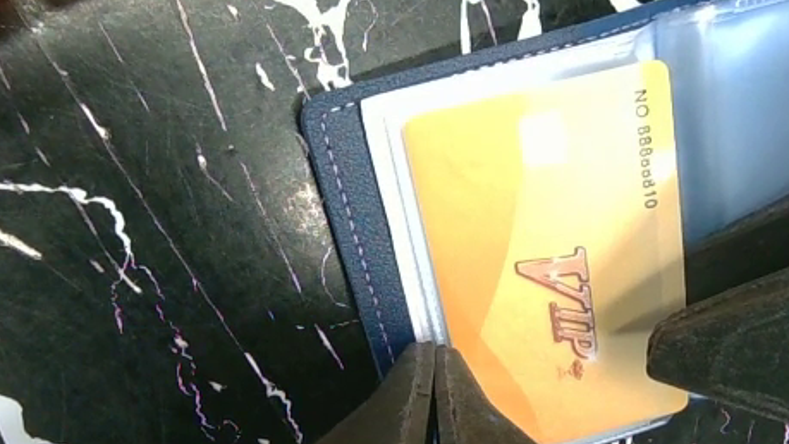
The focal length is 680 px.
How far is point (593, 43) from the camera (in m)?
0.137
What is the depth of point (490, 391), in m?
0.152
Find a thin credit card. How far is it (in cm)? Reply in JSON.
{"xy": [547, 186], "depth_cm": 13.8}
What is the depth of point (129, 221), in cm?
12.1
